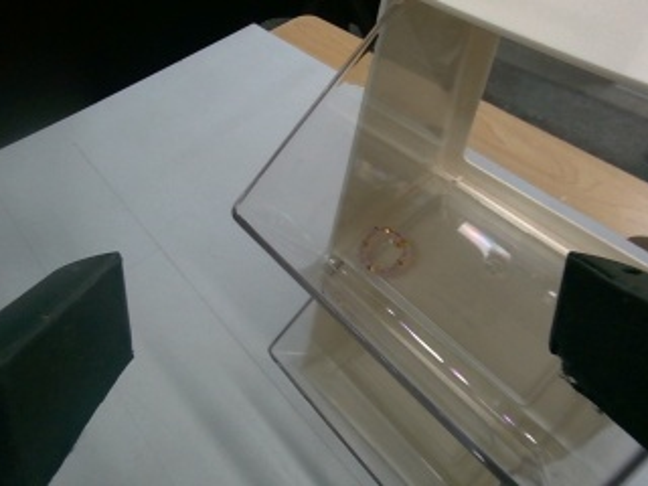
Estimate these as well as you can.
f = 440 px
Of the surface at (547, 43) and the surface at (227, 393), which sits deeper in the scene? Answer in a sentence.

I think the surface at (227, 393).

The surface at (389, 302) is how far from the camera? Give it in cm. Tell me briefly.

Somewhere near 21.3 centimetres.

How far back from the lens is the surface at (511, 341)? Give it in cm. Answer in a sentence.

The camera is 19.7 centimetres from the surface at (511, 341).

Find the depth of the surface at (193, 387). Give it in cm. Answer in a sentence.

It's about 31.7 centimetres away.

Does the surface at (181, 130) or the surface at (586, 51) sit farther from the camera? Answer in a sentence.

The surface at (181, 130) is the more distant one.

